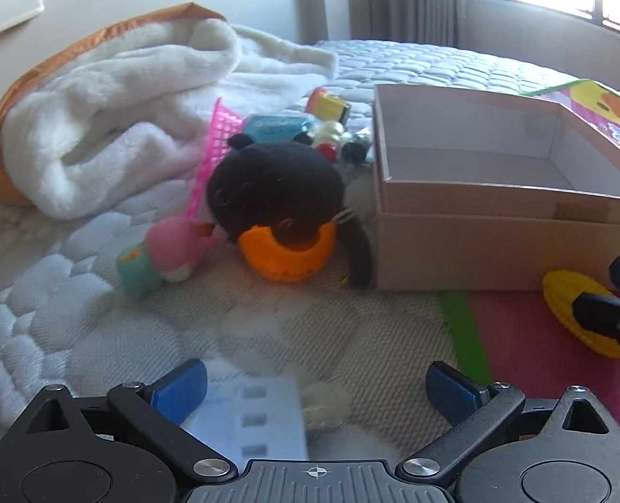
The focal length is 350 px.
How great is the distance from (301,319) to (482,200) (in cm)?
11.2

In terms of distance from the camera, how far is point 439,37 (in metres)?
1.59

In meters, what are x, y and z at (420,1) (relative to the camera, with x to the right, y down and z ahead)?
(0.588, -1.378, 1.513)

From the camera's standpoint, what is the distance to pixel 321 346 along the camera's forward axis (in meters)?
0.18

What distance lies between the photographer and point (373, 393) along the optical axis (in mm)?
152

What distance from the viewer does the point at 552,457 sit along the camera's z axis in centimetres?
5.0

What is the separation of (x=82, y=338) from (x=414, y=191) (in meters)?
0.21

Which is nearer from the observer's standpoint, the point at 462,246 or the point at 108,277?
the point at 462,246

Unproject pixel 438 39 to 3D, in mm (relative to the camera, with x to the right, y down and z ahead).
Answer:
(689, -1175, 1602)

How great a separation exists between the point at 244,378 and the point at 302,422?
53mm

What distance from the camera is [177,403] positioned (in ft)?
0.35

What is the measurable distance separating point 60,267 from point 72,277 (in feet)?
0.10

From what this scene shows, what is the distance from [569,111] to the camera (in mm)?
252

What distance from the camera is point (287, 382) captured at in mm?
142

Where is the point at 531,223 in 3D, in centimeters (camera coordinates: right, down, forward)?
(10.9, -1.5, 15.0)

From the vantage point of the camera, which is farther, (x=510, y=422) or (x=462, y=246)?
(x=462, y=246)

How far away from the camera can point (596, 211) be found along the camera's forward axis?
5.44 inches

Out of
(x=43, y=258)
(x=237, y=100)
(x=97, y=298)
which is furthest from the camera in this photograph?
(x=237, y=100)

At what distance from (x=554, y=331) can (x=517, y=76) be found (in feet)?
2.67

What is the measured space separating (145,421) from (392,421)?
4.23 inches

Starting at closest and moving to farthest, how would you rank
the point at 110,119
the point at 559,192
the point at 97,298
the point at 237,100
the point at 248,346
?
1. the point at 559,192
2. the point at 248,346
3. the point at 97,298
4. the point at 110,119
5. the point at 237,100

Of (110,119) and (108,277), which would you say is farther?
(110,119)

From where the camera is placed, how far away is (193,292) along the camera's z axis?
0.21 metres
